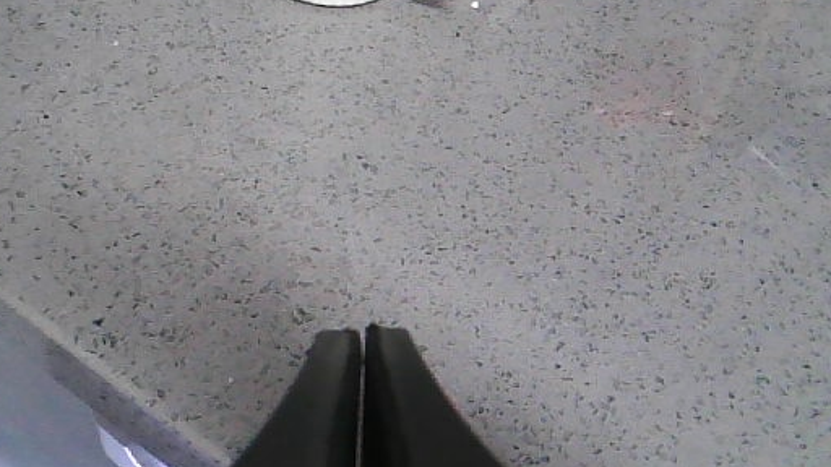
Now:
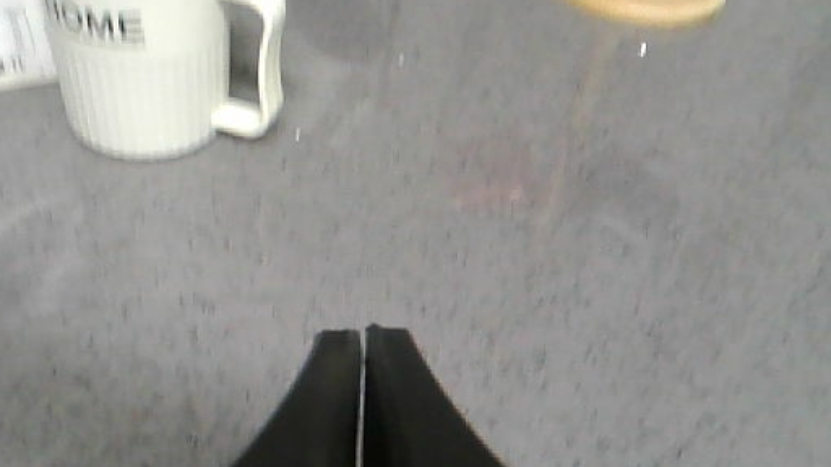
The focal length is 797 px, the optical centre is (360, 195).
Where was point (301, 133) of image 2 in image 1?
[480, 2]
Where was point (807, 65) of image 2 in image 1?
out of view
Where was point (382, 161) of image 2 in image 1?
[562, 46]
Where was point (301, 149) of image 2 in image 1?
[477, 20]
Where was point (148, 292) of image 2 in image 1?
[314, 142]
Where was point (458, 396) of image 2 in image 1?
[618, 304]
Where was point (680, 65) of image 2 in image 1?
out of view
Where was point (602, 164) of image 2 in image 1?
[803, 89]
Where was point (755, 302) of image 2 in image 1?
out of view
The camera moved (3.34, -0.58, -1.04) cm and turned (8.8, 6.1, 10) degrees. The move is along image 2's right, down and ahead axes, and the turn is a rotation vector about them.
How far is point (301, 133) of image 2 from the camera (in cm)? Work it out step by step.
In image 1: (480, 2)
Lens distortion: small
Corrected for the turn = (480, 2) rotated by (-8.8, -6.1, -10) degrees = (369, 119)
Shift in x = 369 - 301 = 68 px
Pixels from centre = 369 - 360 = 9 px
Depth = (focal length × move right - pixels from centre × move ahead) / shift = (797 × 3.34 - 9 × (-1.04)) / 68 = (2661.98 - (-9.36)) / 68 = 2671.34 / 68 = 39.3 cm
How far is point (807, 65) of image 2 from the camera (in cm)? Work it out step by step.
In image 1: out of view, so can't triangulate
Depth ≈ 49.4 cm
